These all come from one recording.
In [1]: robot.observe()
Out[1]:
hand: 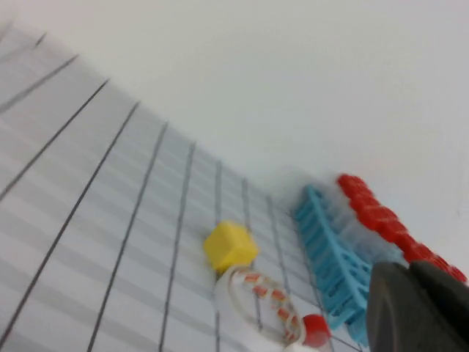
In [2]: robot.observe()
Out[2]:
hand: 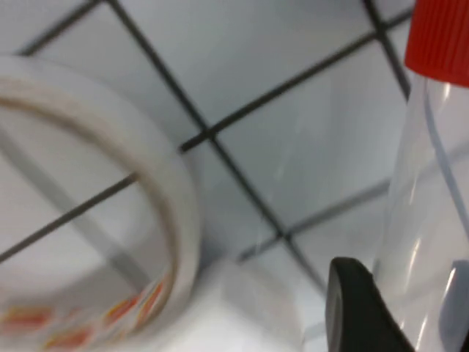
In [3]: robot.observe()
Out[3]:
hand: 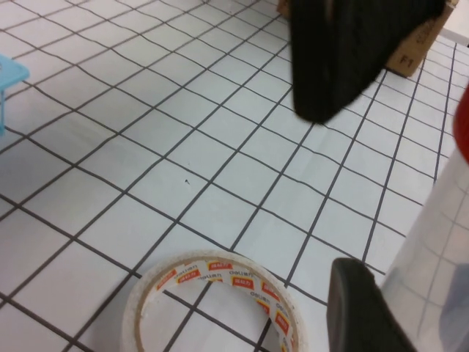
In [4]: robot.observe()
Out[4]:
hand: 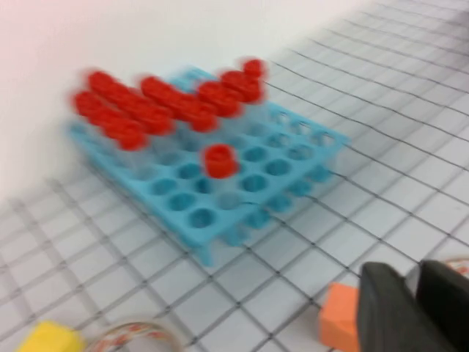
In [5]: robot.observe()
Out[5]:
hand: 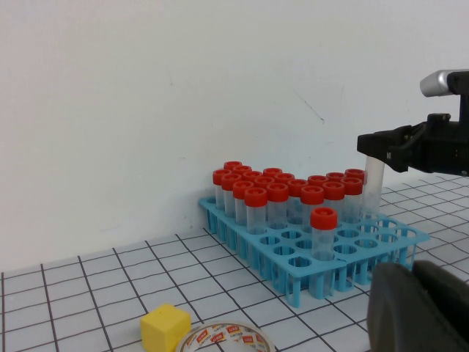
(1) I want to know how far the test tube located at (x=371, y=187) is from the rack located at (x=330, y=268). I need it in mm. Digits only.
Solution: 156
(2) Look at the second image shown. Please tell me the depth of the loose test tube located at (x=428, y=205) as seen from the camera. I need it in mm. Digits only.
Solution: 117
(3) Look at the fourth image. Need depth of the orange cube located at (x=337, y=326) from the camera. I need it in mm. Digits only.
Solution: 329
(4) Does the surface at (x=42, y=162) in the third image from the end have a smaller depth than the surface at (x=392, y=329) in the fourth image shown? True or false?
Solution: False
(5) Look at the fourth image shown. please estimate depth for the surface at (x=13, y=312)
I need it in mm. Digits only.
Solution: 408
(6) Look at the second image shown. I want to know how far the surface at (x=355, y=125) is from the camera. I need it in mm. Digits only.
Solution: 116
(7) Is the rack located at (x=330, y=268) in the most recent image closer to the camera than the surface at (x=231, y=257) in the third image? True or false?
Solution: False
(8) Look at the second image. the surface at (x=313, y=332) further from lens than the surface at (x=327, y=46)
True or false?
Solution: True
